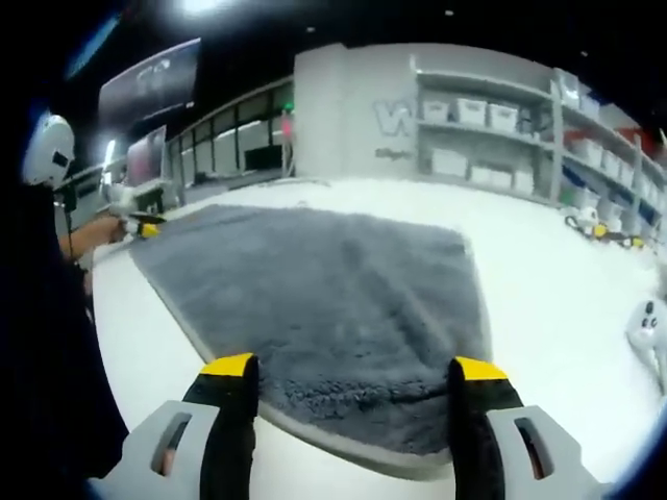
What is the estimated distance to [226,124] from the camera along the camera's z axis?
149.78 inches

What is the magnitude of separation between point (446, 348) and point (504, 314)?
0.078 meters

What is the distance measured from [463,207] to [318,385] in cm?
55.6

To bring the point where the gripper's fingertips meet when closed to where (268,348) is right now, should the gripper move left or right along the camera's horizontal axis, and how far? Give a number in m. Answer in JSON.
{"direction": "left", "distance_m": 0.062}

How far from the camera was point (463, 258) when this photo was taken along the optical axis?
9.14 inches

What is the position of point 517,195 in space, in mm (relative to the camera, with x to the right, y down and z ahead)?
(1728, -655, 1690)

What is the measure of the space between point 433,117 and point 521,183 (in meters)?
1.176

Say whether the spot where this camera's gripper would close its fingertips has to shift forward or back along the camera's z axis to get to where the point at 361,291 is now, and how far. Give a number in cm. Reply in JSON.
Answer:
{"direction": "forward", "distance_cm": 5.7}

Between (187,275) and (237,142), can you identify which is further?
(237,142)

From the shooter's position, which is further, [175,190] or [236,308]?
[175,190]

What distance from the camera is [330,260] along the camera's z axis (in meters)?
0.235

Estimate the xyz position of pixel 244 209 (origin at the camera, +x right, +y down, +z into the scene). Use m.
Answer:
(-0.250, -0.122, 0.490)

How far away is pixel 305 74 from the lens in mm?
2228

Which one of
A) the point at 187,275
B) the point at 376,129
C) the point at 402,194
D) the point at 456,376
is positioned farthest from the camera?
the point at 376,129

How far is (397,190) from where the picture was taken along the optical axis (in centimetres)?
73.0

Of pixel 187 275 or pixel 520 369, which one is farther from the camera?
pixel 187 275

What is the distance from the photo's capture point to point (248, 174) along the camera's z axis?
235.2 cm

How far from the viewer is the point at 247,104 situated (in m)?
3.435

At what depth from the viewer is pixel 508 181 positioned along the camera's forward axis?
178.7 cm

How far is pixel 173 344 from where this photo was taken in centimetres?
12.5

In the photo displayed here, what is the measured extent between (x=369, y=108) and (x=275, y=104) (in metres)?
2.119

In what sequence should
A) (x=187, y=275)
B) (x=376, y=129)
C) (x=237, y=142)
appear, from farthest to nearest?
(x=237, y=142) → (x=376, y=129) → (x=187, y=275)

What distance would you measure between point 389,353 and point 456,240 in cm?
21.9

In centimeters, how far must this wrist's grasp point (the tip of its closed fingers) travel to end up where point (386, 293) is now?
6.2

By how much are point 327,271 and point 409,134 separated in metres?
2.738

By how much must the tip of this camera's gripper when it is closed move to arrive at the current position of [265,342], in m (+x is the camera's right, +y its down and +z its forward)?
(-0.066, 0.000, 0.007)

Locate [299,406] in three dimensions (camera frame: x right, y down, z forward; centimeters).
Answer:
(-2.4, 7.6, 9.4)
